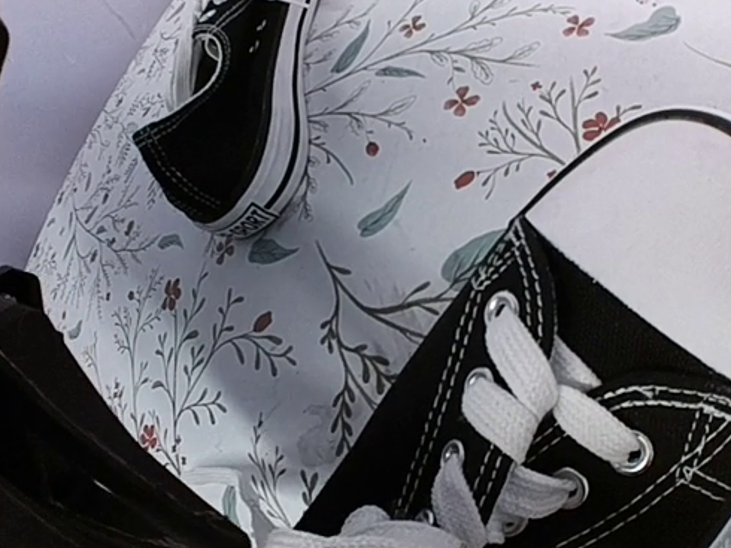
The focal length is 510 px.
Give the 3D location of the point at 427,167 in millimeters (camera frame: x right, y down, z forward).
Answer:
(23, -39, 183)

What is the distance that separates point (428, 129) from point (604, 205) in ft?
0.34

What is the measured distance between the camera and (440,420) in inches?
4.36

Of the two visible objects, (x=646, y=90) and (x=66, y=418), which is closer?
(x=66, y=418)

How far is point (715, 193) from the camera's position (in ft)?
0.28

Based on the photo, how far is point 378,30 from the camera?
234 mm

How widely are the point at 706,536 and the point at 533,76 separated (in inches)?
6.10

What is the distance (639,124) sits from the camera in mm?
101

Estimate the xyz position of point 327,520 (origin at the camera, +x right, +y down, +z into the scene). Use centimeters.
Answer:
(-1.0, 6.5, 12.3)

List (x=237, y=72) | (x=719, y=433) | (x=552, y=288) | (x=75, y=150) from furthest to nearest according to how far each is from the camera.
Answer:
(x=75, y=150) > (x=237, y=72) > (x=552, y=288) > (x=719, y=433)

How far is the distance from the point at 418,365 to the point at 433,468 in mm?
26

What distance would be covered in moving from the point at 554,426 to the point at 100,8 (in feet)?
2.17

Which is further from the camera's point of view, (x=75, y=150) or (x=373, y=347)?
(x=75, y=150)

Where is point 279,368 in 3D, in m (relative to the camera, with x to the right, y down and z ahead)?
(-0.034, 0.036, 0.194)

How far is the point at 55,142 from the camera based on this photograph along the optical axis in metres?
0.54

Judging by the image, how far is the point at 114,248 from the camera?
0.33m

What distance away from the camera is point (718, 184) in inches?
3.29

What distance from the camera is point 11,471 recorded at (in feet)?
0.24

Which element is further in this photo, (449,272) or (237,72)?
(237,72)

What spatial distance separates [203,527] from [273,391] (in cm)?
10.2

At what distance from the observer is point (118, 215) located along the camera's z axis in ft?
1.15

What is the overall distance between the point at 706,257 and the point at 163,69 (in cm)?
45.5

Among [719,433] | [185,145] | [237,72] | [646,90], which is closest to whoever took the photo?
[719,433]
